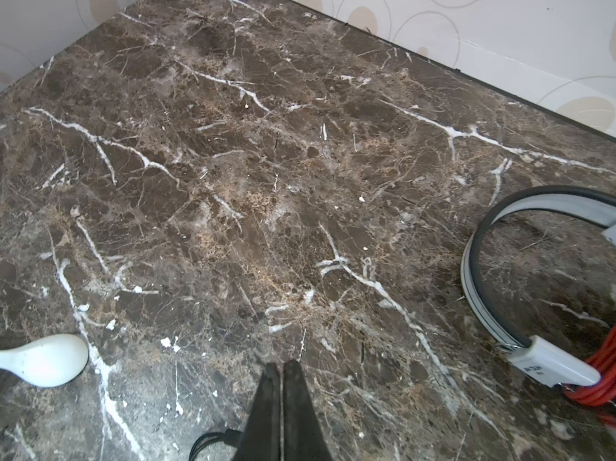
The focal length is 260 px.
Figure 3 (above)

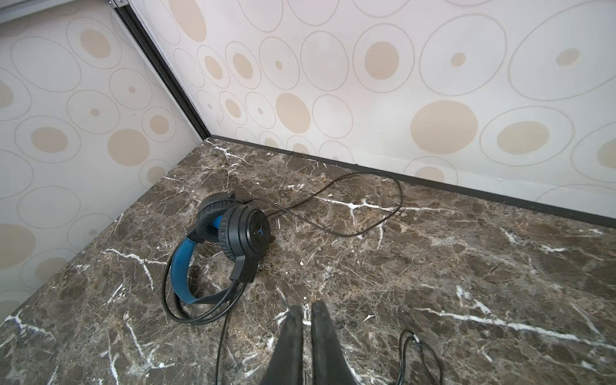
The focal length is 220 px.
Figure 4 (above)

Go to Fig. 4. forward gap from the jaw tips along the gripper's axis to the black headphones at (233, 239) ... 22.3 cm
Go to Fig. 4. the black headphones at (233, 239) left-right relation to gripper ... left
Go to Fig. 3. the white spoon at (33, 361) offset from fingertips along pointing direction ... 10.3 cm
